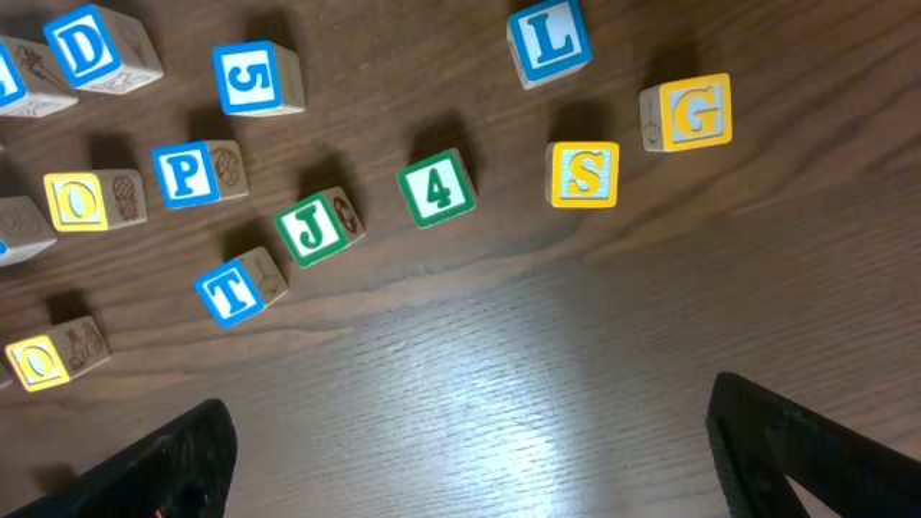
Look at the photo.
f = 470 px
Input: Is the yellow block at (x=72, y=187) to the right of the yellow cube at (x=685, y=107) or to the left of it, in the image?
Output: Left
Input: Is the direct distance between the small wooden cube at (x=55, y=357) and the gripper's fingertips over 27 inches?
Output: No
Input: If the gripper has to get away from the yellow cube at (x=685, y=107), which way should it move vertically in the image, down or up?
Output: Down
Input: Hey, if I nudge the gripper 9 inches forward, are the fingertips going to end up past the yellow cube at (x=685, y=107)?
Output: Yes
